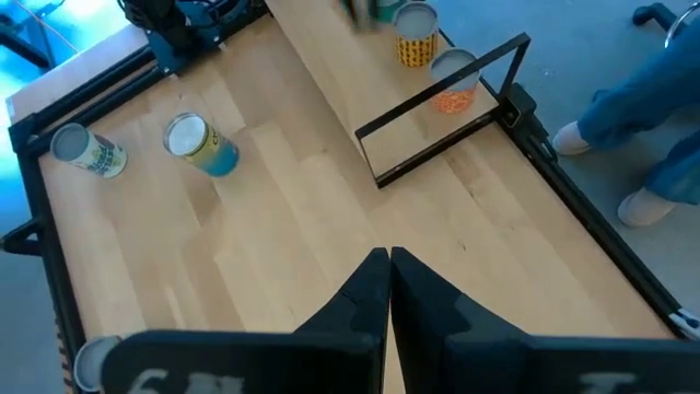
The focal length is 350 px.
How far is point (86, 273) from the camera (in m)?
0.582
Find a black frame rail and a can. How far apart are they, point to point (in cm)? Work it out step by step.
Black frame rail: pixel (33, 131), depth ~ 66.6 cm
Can: pixel (193, 141), depth ~ 49.9 cm
Difference across the image ~ 38.6 cm
Depth difference = 66.6 - 49.9 = 16.7 cm
Straight-line distance = sqrt(difference across the image**2 + depth difference**2) = sqrt(38.6**2 + 16.7**2) = 42.1 cm
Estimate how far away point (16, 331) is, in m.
1.541
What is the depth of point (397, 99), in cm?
51.6
